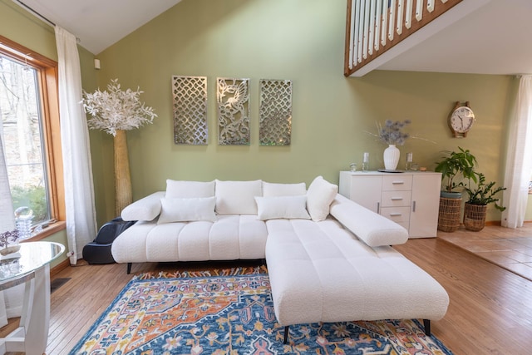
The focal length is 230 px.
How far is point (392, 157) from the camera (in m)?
3.188
